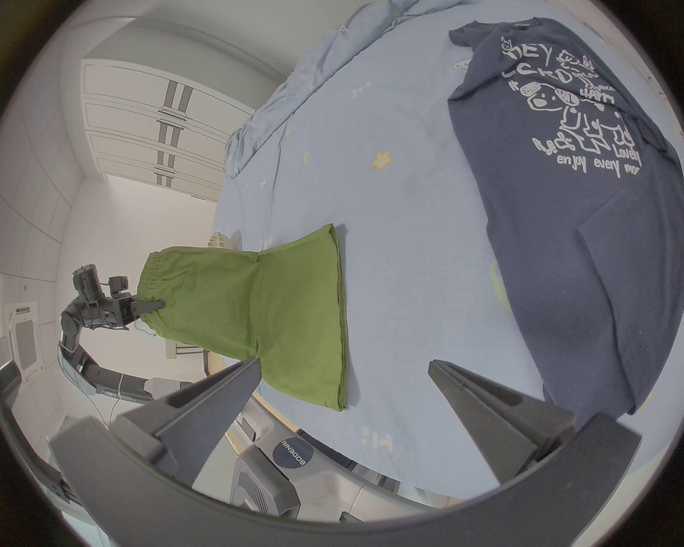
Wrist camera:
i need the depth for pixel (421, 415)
Roughly 0.161 m.
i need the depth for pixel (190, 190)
Roughly 1.723 m.
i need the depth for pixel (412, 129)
Roughly 0.213 m.
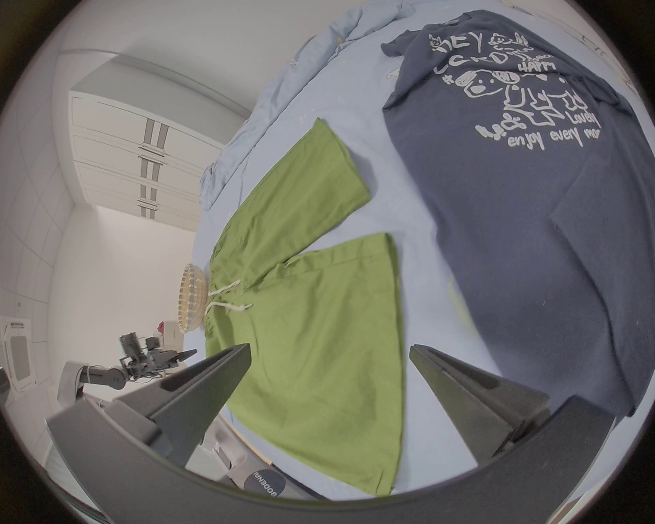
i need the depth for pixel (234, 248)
Roughly 0.373 m.
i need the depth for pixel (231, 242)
Roughly 0.402 m.
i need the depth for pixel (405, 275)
Roughly 0.140 m.
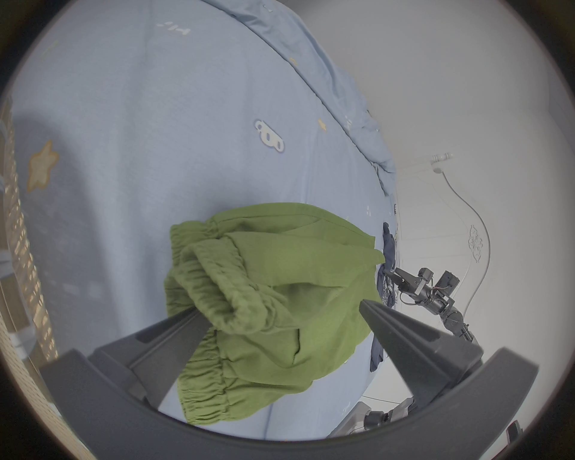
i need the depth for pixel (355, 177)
Roughly 0.415 m.
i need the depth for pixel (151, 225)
Roughly 0.087 m.
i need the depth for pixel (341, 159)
Roughly 0.352 m.
